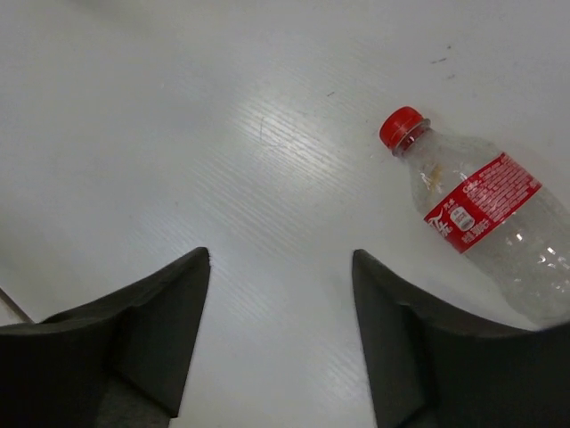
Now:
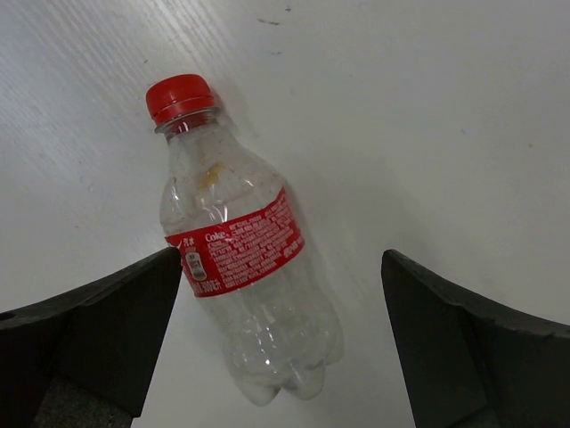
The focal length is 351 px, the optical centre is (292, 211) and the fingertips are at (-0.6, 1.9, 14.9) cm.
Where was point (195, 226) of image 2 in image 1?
[450, 189]
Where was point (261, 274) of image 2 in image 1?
[519, 201]
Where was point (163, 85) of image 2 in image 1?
[389, 120]
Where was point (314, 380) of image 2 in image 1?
out of view
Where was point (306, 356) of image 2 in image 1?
out of view
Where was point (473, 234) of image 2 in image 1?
out of view
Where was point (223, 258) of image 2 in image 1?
[484, 199]
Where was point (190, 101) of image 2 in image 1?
[408, 121]
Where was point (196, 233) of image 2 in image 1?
[454, 192]
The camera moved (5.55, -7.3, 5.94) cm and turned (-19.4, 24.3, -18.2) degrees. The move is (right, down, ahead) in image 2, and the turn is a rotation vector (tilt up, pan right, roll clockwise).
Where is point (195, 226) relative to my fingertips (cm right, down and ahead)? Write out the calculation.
Same point in image 1: (450, 189)
Lens distortion: small
Without the rotation = (450, 189) rotated by (19.4, -24.3, 18.2) degrees = (315, 98)
Disparity in y = 98 - 226 = -128 px
Pixels from centre = 98 - 211 = -113 px
Depth = (focal length · move down - pixels from centre · move ahead) / disparity = (351 · (-7.3) - (-113) · 5.94) / (-128) = (-2562.3 - (-671.22)) / (-128) = -1891.08 / (-128) = 14.8 cm
Right of the camera = (x - centre x) · depth / focal length = (195 - 292) · 14.8 / 351 = -4.1 cm
Down from the camera = (y - centre y) · depth / focal length = (226 - 211) · 14.8 / 351 = 0.6 cm
From the fingertips = (right, down, depth) - fingertips = (-4.1, 0.6, 14.8) - (-0.6, 1.9, 14.9) = (-3.5, -1.3, -0.1) cm
Between the fingers? maybe
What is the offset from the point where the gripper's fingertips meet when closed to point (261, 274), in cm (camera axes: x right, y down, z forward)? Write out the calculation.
Same point in image 1: (519, 201)
Lens distortion: small
Without the rotation = (519, 201) rotated by (19.4, -24.3, 18.2) degrees = (361, 131)
Disparity in y = 131 - 274 = -143 px
Pixels from centre = 131 - 211 = -80 px
Depth = (focal length · move down - pixels from centre · move ahead) / disparity = (351 · (-7.3) - (-80) · 5.94) / (-143) = (-2562.3 - (-475.2)) / (-143) = -2087.1 / (-143) = 14.6 cm
Right of the camera = (x - centre x) · depth / focal length = (261 - 292) · 14.6 / 351 = -1.3 cm
Down from the camera = (y - centre y) · depth / focal length = (274 - 211) · 14.6 / 351 = 2.6 cm
From the fingertips = (right, down, depth) - fingertips = (-1.3, 2.6, 14.6) - (-0.6, 1.9, 14.9) = (-0.7, 0.7, -0.3) cm
Between the fingers? yes
